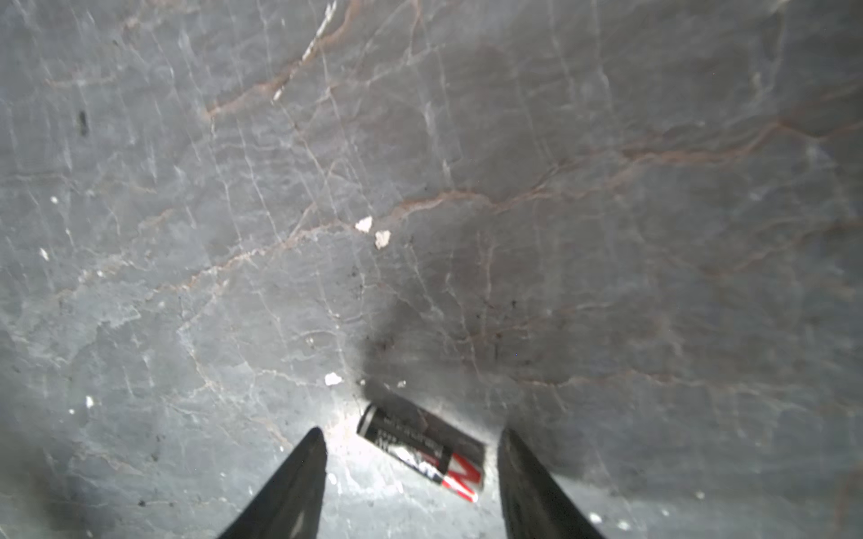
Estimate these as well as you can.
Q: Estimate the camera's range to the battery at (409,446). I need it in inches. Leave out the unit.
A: 3.8
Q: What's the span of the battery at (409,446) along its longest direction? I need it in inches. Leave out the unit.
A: 1.7
